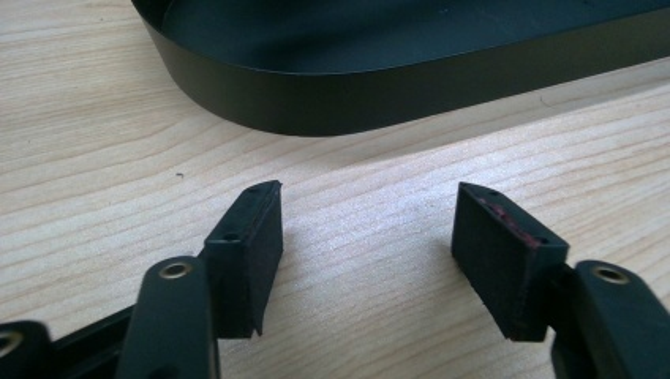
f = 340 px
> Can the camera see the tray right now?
yes
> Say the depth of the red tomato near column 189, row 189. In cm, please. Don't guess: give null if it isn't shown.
null
